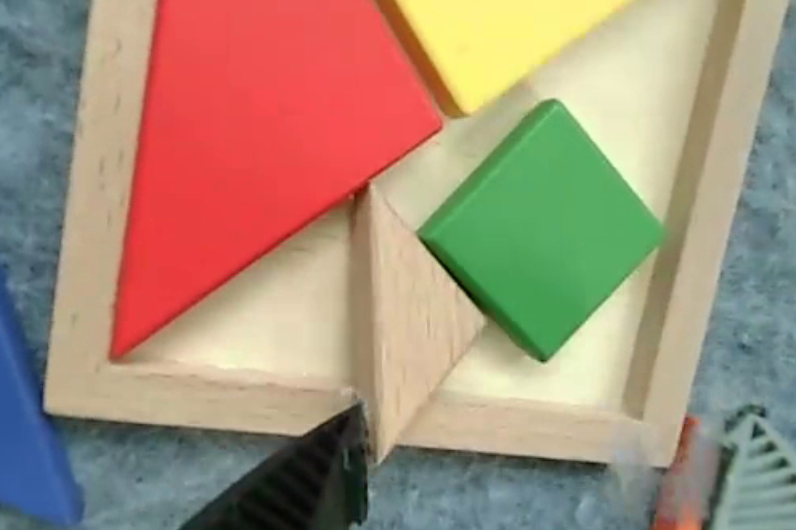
How far off is the red triangle at (254,114) from whoever took this picture (m)?
0.119
Please work out how wide the green square is. (Unit: m)
0.036
How far does the yellow triangle at (519,2) lie from the point of view of this shot (m)?
0.126
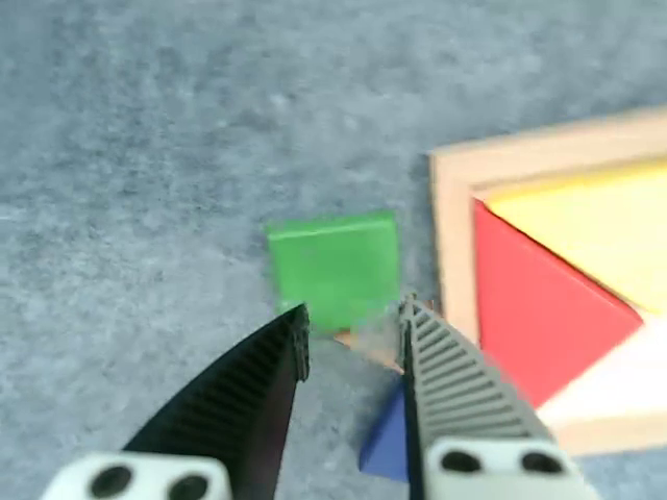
How far off is the green square from whoever took this picture (m)?
0.133
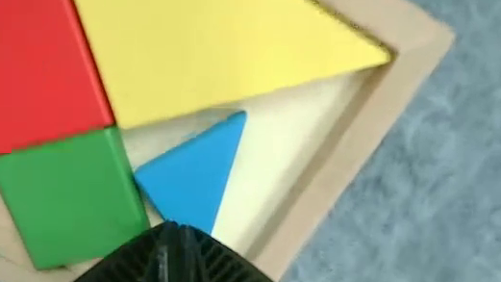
How far off is the small blue triangle at (193,174) from whoever took this picture (m)?
0.118
